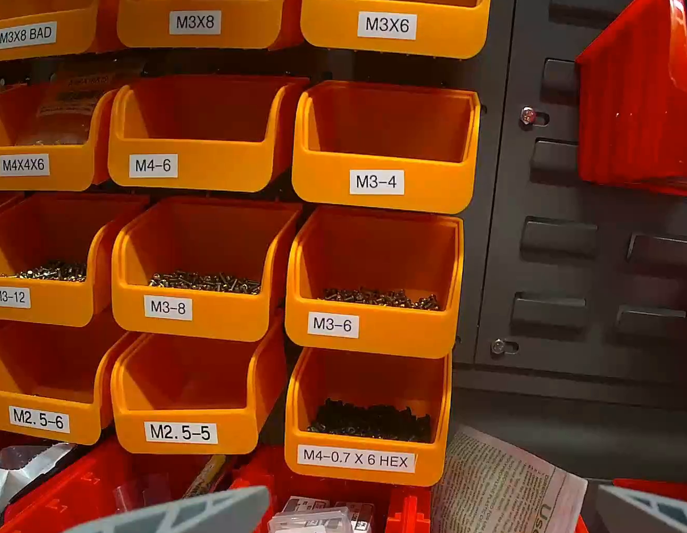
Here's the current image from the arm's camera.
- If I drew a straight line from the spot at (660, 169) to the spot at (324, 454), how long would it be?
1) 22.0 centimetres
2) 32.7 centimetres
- 1
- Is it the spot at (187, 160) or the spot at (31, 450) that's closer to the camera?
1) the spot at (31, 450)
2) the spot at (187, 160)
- 2
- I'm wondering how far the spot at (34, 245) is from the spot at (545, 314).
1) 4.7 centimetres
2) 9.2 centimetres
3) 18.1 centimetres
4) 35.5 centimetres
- 4
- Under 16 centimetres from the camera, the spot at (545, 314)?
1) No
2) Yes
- 1
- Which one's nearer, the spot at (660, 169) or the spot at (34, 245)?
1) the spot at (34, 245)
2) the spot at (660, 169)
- 2
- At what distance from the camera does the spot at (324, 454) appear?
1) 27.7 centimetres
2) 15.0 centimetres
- 1
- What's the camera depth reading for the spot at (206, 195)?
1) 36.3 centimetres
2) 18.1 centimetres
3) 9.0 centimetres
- 1
